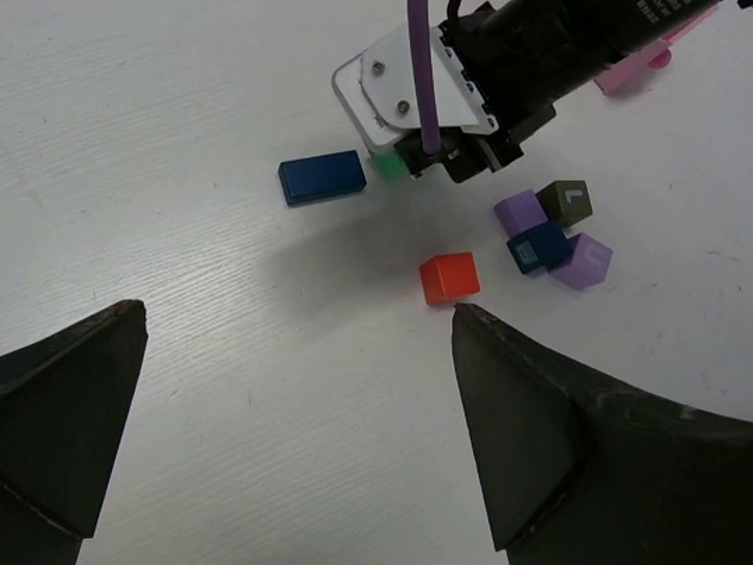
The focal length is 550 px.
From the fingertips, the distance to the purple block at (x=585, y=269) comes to three hundred thirty-one millimetres.
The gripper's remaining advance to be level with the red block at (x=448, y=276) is one hundred forty-nine millimetres.
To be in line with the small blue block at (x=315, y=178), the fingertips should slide four millimetres right.
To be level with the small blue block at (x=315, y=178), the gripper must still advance two hundred thirteen millimetres.
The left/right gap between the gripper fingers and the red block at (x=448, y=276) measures ninety-seven millimetres right.
